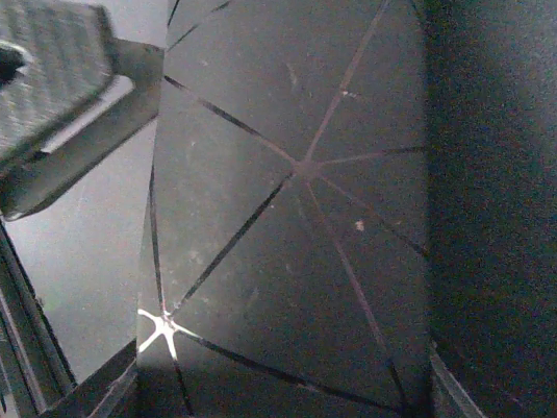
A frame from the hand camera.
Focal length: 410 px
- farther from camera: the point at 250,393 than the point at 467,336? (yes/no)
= No.
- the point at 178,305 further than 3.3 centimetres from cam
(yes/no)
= Yes.
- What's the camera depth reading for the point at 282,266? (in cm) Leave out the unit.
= 6.6
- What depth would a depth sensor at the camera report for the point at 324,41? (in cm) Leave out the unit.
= 7.1
